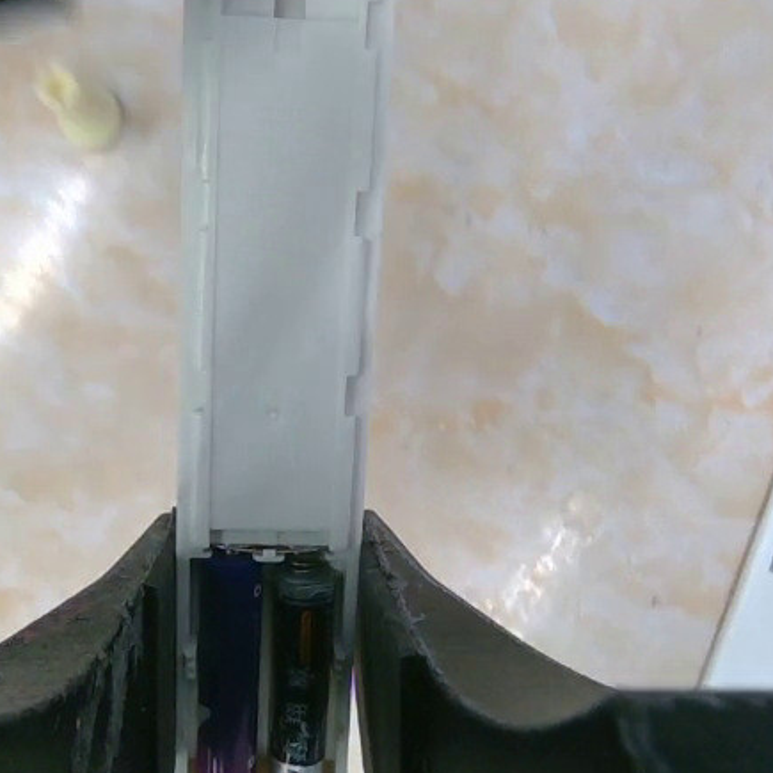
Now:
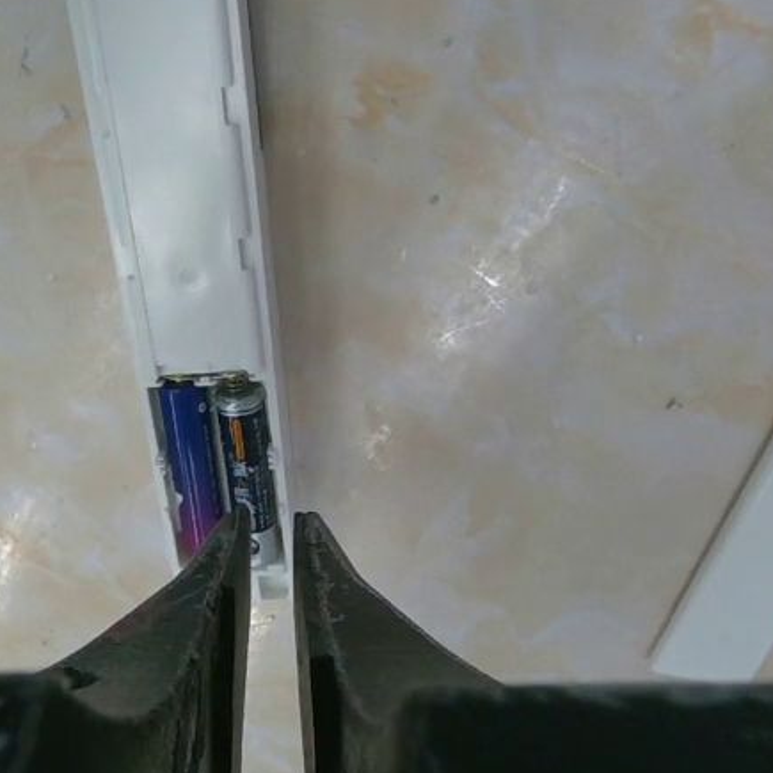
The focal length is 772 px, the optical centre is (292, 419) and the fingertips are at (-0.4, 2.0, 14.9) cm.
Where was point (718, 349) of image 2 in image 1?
[679, 569]
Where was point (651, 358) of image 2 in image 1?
[639, 571]
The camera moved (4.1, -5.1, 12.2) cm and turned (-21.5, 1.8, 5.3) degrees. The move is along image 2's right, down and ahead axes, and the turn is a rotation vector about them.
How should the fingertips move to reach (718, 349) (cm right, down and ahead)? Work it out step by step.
Same point in image 1: (679, 569)
Lens distortion: small
Without the rotation = (679, 569) rotated by (21.5, -1.8, -5.3) degrees = (650, 241)
Disparity in y = 241 - 349 = -108 px
Pixels from centre = 241 - 419 = -178 px
Depth = (focal length * move down - pixels from centre * move ahead) / disparity = (772 * (-5.1) - (-178) * 12.2) / (-108) = (-3937.2 - (-2171.6)) / (-108) = -1765.6 / (-108) = 16.3 cm
Right of the camera = (x - centre x) * depth / focal length = (718 - 292) * 16.3 / 772 = 9.0 cm
Down from the camera = (y - centre y) * depth / focal length = (349 - 419) * 16.3 / 772 = -1.5 cm
Offset = (right, down, depth) - fingertips = (9.0, -1.5, 16.3) - (-0.4, 2.0, 14.9) = (9.4, -3.5, 1.4) cm
If I closed now, would that point be between the fingertips? no
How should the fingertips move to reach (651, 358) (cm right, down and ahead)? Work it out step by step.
Same point in image 1: (639, 571)
Lens distortion: small
Without the rotation = (639, 571) rotated by (21.5, -1.8, -5.3) degrees = (611, 247)
Disparity in y = 247 - 358 = -111 px
Pixels from centre = 247 - 419 = -172 px
Depth = (focal length * move down - pixels from centre * move ahead) / disparity = (772 * (-5.1) - (-172) * 12.2) / (-111) = (-3937.2 - (-2098.4)) / (-111) = -1838.8 / (-111) = 16.6 cm
Right of the camera = (x - centre x) * depth / focal length = (651 - 292) * 16.6 / 772 = 7.7 cm
Down from the camera = (y - centre y) * depth / focal length = (358 - 419) * 16.6 / 772 = -1.3 cm
Offset = (right, down, depth) - fingertips = (7.7, -1.3, 16.6) - (-0.4, 2.0, 14.9) = (8.1, -3.3, 1.7) cm
If I closed now, would that point be between the fingertips? no
